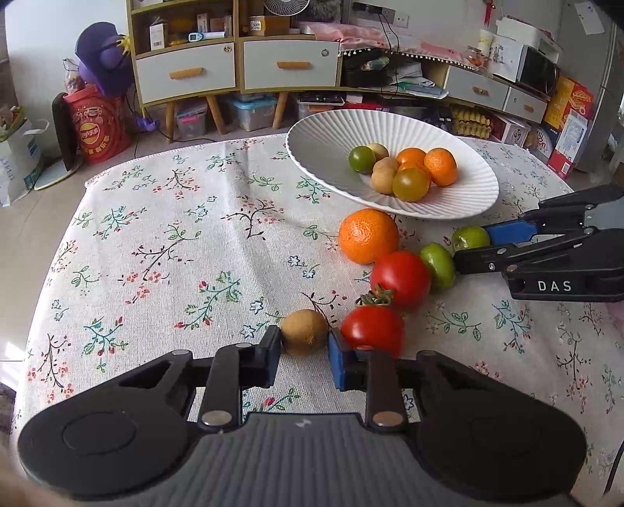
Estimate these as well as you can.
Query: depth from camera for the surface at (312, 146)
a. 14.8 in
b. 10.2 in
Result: b. 10.2 in
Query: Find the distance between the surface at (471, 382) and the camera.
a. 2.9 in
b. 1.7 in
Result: a. 2.9 in
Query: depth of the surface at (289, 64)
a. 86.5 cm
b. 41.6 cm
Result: a. 86.5 cm
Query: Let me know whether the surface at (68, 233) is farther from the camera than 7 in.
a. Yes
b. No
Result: a. Yes
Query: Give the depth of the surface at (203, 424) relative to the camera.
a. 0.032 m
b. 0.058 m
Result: b. 0.058 m
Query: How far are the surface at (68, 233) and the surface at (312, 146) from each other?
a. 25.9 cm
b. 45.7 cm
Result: a. 25.9 cm
